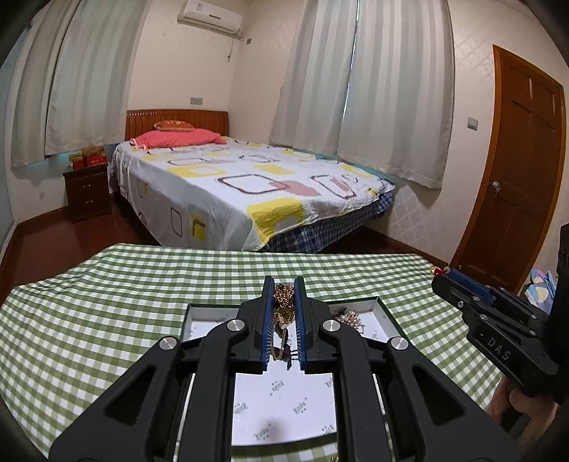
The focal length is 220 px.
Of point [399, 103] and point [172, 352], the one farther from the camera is point [399, 103].
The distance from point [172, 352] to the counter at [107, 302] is 37.1 cm.
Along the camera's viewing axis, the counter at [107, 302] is 27.9 cm out.
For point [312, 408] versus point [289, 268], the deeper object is point [289, 268].
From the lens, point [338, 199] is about 94.0 cm away.
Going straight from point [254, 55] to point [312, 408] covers 308.2 cm.
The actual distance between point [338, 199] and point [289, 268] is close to 53.8 cm.
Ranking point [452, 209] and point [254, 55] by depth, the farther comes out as point [254, 55].
